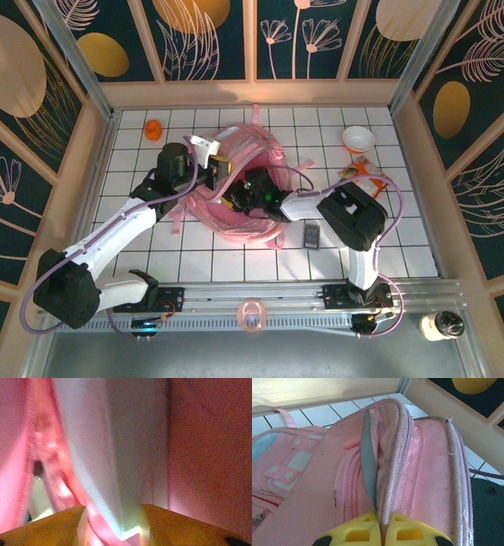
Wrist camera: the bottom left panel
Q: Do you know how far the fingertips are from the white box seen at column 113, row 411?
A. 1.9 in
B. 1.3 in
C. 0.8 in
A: A
